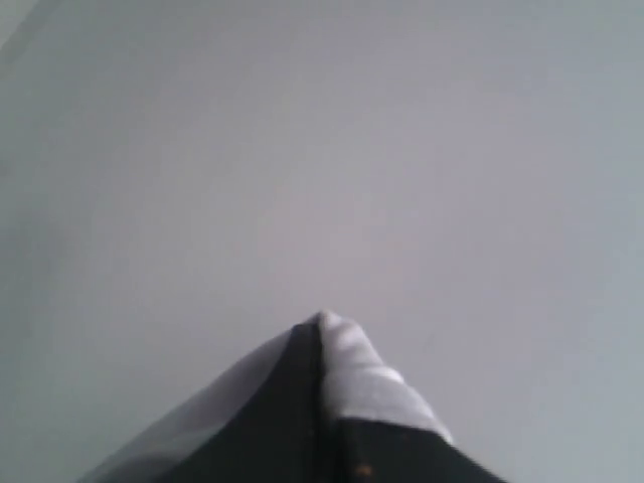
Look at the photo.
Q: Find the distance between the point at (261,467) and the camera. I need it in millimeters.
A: 63 mm
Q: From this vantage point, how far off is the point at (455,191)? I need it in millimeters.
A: 353 mm
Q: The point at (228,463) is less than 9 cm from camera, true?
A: yes
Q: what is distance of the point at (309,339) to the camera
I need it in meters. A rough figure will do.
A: 0.10 m
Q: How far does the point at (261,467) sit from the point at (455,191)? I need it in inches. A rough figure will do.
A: 12 in
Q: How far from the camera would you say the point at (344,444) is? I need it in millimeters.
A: 71 mm
